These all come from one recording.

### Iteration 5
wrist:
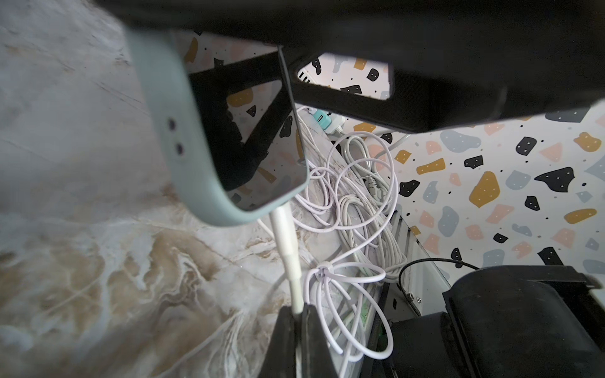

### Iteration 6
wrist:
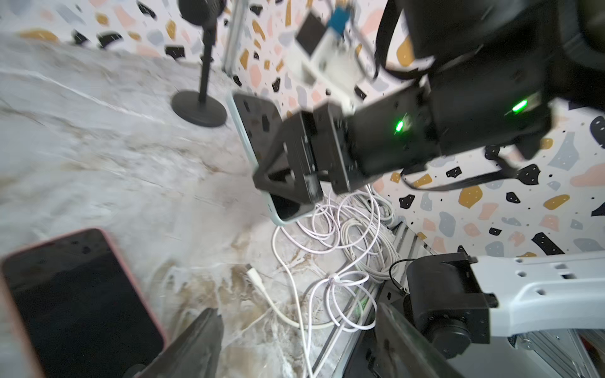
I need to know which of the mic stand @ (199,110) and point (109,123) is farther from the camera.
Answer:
the mic stand @ (199,110)
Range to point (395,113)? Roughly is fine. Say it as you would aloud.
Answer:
one hundred forty-four millimetres
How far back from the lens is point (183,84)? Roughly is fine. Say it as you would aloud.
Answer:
four hundred ninety-nine millimetres
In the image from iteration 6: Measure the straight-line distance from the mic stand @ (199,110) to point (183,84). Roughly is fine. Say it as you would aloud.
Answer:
one hundred twenty-three millimetres
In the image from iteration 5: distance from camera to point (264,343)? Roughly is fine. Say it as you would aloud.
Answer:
one hundred forty-three millimetres
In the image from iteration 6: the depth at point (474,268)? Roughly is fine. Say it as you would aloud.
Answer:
two hundred twenty-five millimetres
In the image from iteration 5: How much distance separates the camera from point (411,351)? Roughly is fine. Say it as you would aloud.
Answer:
one hundred ninety-three millimetres
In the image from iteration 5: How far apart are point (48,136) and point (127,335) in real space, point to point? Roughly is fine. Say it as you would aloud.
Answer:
one hundred fourteen millimetres
